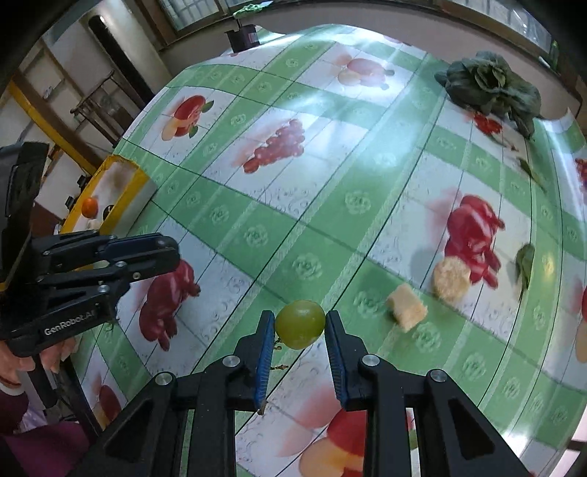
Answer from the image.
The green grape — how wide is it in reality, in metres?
around 0.025 meters
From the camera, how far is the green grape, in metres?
around 0.112 meters
